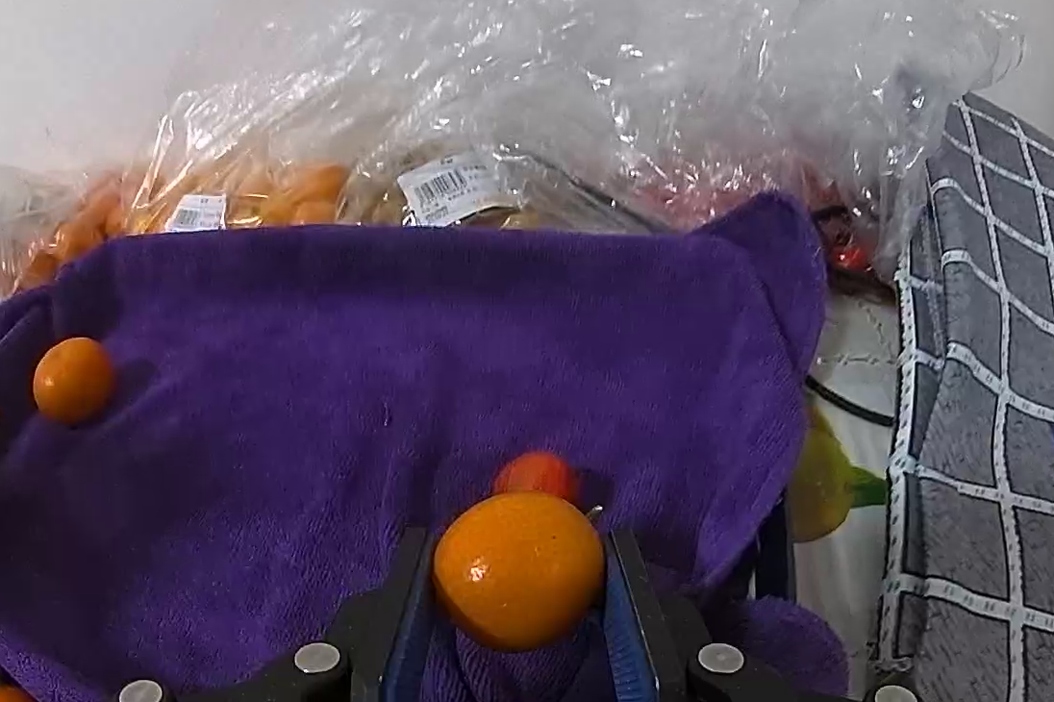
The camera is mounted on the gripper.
Which way the small orange located at (519, 564) moves to reach the purple towel located at (322, 389), left or right in the image: left.
To place the grey checked cloth located at (995, 272) at the purple towel located at (322, 389), the robot would have to move it horizontally to the left in the image.
the grey checked cloth located at (995, 272) is the destination; in depth from the camera, the small orange located at (519, 564) goes farther
the depth move for the small orange located at (519, 564) to reach the purple towel located at (322, 389), relative to the camera, is farther
